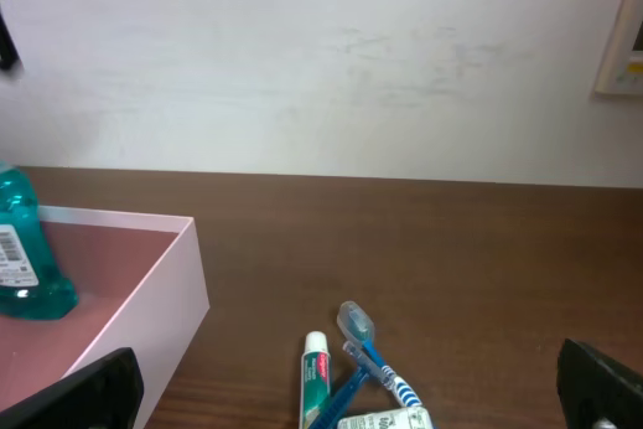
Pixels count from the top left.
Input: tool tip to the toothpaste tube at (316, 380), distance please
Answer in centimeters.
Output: 18.8 centimeters.
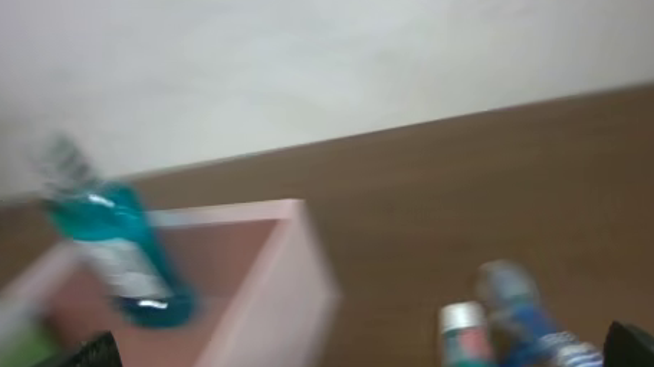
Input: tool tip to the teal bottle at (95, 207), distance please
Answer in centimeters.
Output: 28.7 centimeters.
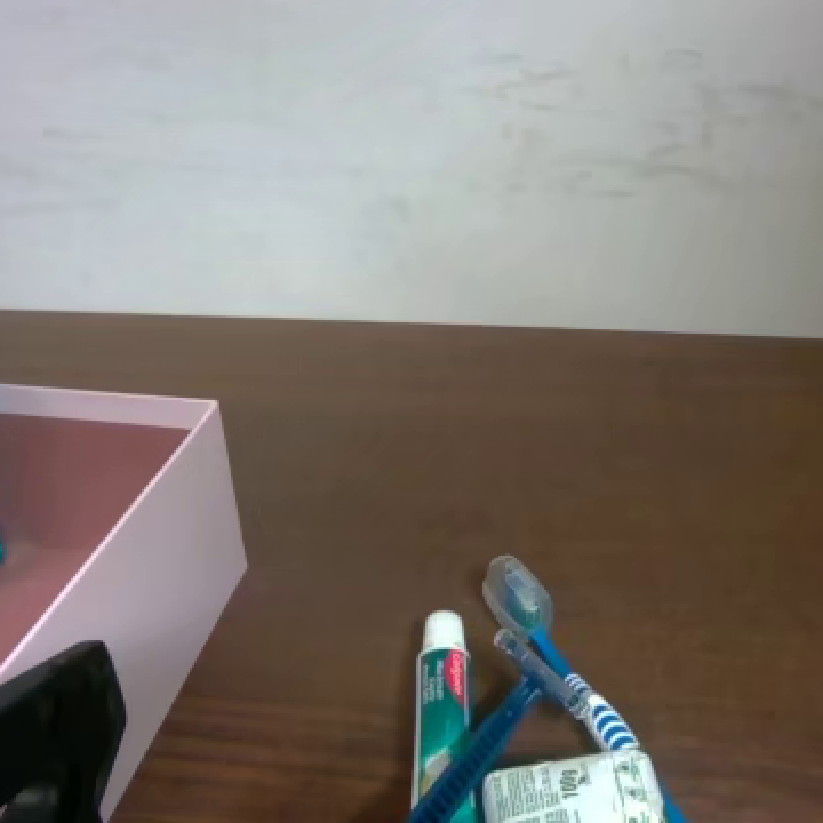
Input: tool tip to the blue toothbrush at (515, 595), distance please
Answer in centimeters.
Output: 23.1 centimeters.
